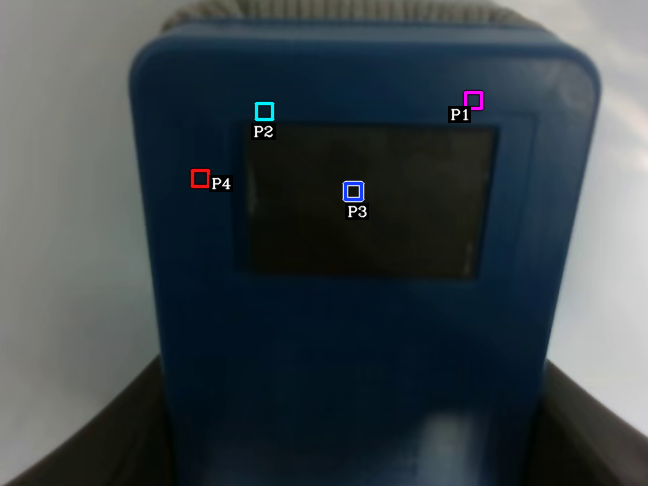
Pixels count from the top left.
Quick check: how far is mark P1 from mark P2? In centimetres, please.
2.4 cm
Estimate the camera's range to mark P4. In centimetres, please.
7.7 cm
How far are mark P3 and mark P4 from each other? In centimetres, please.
1.9 cm
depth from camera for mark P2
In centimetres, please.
7.3 cm
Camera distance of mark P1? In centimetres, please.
7.3 cm
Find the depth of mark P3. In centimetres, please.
7.7 cm
